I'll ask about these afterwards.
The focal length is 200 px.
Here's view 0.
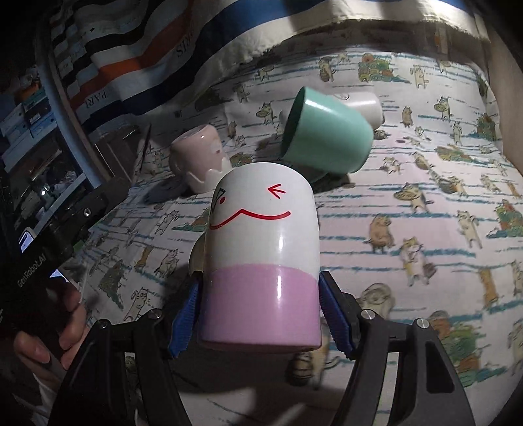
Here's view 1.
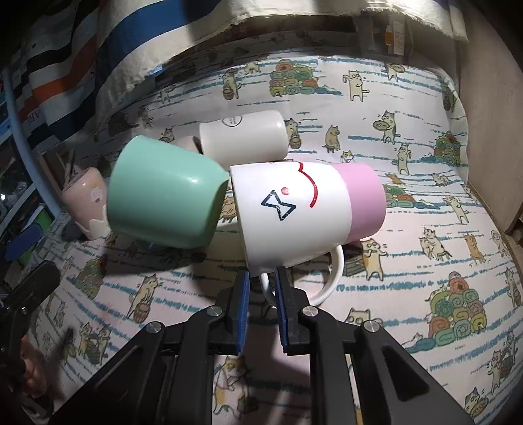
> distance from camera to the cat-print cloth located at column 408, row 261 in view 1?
About 0.138 m
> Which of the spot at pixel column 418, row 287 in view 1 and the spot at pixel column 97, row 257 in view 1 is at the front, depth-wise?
The spot at pixel column 418, row 287 in view 1
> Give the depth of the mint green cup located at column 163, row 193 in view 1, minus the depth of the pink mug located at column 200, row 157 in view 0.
-0.146 m
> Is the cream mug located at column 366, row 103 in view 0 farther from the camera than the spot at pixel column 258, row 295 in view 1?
Yes
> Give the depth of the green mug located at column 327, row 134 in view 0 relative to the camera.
About 0.168 m
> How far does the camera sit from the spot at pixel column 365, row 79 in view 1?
About 0.216 m
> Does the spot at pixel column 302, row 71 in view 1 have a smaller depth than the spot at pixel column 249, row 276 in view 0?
No
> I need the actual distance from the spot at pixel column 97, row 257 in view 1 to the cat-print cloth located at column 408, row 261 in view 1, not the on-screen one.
About 0.361 m
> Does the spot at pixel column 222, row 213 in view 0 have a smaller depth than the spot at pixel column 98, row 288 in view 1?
Yes
